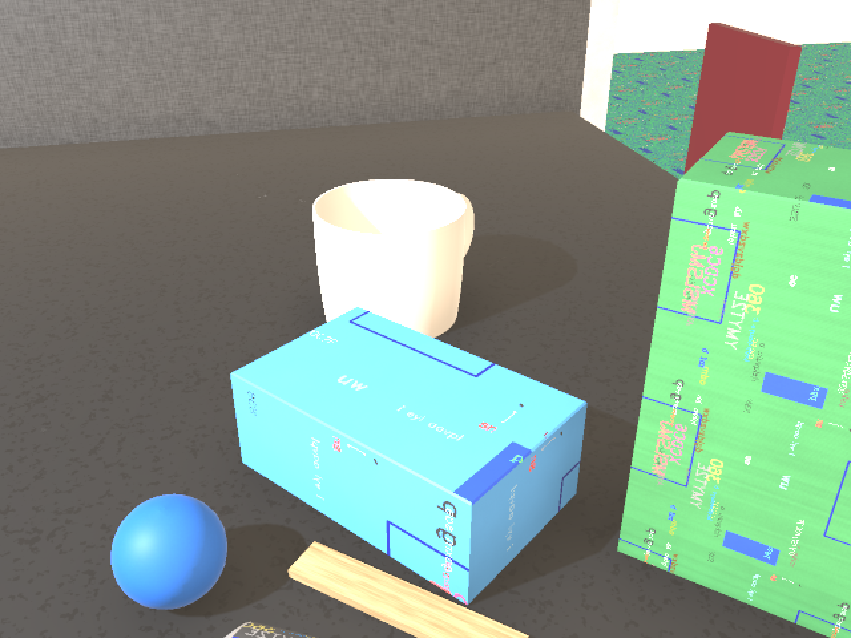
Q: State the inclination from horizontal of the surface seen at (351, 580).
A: 0 degrees.
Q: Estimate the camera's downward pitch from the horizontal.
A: 29 degrees.
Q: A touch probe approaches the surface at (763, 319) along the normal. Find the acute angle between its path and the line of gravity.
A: 90 degrees.
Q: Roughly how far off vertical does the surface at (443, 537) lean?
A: 0 degrees.
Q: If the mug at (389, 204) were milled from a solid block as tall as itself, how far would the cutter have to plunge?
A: 7 cm.
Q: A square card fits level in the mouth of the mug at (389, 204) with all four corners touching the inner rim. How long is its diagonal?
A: 9 cm.
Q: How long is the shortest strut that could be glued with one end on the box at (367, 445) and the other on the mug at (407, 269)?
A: 4 cm.
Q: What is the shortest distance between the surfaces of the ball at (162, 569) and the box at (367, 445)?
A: 5 cm.
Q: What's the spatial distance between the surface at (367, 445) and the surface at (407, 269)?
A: 16 cm.
